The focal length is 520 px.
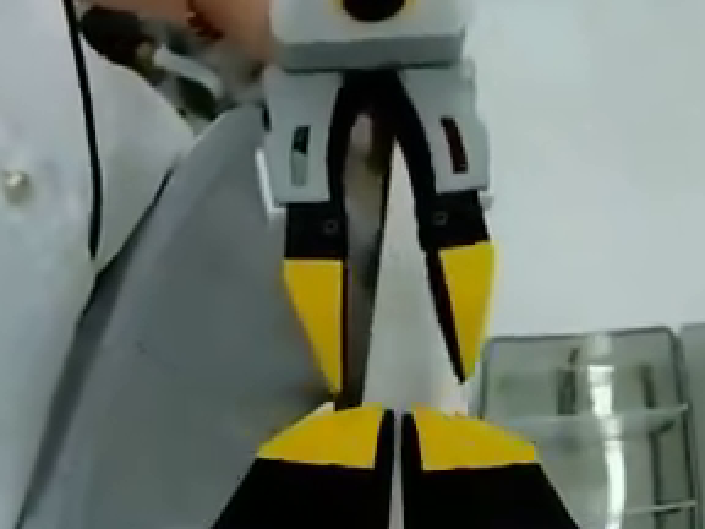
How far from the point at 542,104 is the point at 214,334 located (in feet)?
1.19

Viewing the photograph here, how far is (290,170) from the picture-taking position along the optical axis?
19.2cm

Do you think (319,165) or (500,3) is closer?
(319,165)

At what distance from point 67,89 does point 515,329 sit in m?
0.31

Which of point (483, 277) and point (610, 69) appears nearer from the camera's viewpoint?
point (483, 277)

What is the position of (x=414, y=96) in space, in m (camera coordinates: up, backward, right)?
(0.068, -0.200, 0.025)

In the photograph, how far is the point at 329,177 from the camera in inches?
7.59

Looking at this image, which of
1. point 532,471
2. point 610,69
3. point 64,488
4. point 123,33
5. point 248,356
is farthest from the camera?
point 123,33

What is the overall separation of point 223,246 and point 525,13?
18.60 inches

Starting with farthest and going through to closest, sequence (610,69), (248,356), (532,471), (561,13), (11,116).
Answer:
(561,13)
(610,69)
(248,356)
(11,116)
(532,471)

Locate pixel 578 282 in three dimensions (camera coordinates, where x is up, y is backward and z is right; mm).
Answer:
(-17, -348, 161)

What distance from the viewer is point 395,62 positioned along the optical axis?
198 millimetres

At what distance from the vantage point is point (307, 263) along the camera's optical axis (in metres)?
0.18

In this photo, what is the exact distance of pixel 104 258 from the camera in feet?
0.82

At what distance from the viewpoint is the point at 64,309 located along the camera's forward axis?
21.5 cm

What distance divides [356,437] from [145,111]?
252mm

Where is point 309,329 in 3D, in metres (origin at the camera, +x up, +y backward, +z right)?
(-0.023, -0.179, -0.015)

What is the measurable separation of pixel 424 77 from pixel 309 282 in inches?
3.85

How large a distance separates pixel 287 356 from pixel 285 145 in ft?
0.59

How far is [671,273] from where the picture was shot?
327 mm

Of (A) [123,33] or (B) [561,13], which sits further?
(A) [123,33]

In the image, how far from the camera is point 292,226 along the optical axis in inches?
7.33

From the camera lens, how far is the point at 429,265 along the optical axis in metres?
0.19
